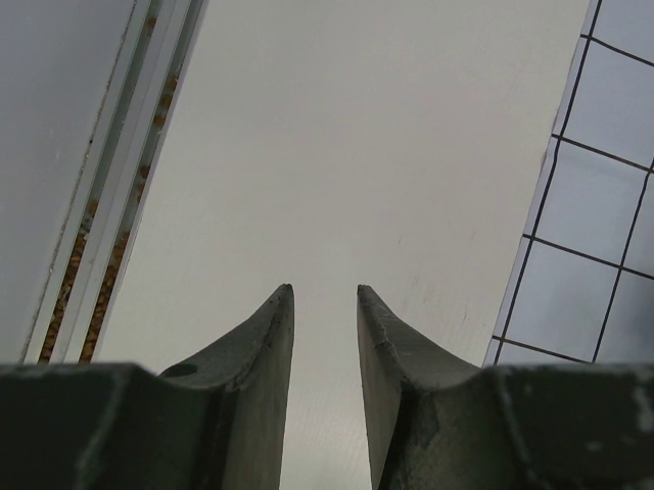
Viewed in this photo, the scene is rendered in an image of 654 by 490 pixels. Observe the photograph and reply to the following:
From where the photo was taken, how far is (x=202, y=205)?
0.917 ft

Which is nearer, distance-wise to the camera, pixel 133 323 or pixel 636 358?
pixel 133 323

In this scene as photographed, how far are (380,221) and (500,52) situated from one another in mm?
160

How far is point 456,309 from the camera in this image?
11.93 inches

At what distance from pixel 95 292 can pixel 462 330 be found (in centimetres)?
27.6

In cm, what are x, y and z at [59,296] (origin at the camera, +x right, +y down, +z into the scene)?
(-21.5, 4.0, 31.3)

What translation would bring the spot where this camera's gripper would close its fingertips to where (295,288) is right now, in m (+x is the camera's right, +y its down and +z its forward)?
(-0.022, 0.012, 0.139)

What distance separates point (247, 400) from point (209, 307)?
23.0 centimetres

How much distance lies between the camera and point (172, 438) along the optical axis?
4.3 cm

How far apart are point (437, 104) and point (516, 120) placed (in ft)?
0.211

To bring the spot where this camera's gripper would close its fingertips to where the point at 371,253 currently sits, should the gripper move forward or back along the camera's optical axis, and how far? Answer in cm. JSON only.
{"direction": "forward", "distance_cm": 14.5}

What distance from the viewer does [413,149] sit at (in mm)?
296

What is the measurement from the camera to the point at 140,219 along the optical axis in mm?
276

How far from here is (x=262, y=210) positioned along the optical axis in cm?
28.4

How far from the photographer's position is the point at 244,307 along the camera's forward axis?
0.933 feet

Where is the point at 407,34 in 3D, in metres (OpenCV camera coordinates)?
(0.057, -0.157, 0.293)

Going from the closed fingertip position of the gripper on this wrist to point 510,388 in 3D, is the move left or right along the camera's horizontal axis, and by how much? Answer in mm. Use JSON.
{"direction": "right", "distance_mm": 17}

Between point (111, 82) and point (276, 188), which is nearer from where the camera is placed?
point (276, 188)

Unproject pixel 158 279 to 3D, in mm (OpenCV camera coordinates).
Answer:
(-120, 23, 277)

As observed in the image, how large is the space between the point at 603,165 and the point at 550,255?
3.33 inches

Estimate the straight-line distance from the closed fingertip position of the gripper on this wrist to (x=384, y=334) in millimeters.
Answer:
56

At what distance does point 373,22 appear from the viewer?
0.950 ft

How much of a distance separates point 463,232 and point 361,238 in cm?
7.9

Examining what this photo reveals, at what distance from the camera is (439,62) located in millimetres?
296

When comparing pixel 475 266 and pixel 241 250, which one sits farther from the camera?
pixel 475 266
